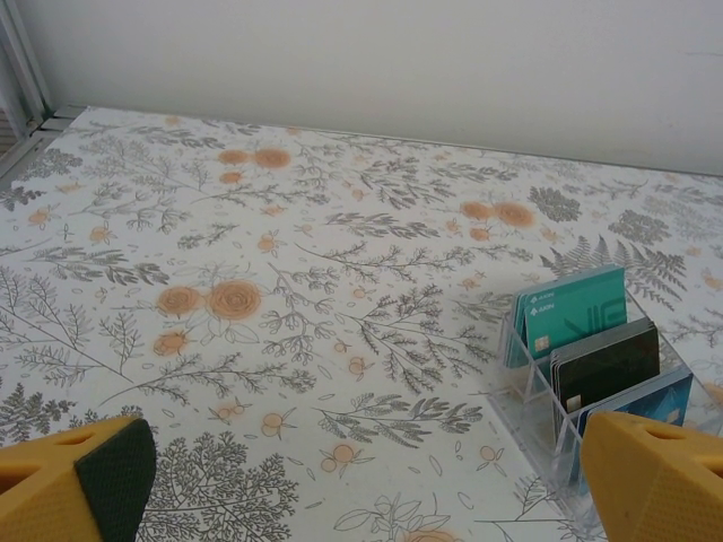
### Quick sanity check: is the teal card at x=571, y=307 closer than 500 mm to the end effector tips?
Yes.

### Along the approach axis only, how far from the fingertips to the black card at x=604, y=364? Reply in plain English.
Only counting the approach direction, the black card at x=604, y=364 is forward of the fingertip plane by 14.8 cm.

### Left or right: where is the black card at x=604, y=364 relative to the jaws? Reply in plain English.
With respect to the fingers, the black card at x=604, y=364 is located on the right.

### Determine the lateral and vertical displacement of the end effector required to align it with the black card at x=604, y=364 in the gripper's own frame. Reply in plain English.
The alignment correction needed for the black card at x=604, y=364 in the gripper's own frame is 14.6 cm right and 9.3 cm down.

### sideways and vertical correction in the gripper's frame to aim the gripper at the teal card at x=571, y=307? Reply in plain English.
In the gripper frame, pointing the fingers straight at the teal card at x=571, y=307 calls for a shift of 13.2 cm right and 6.9 cm down.

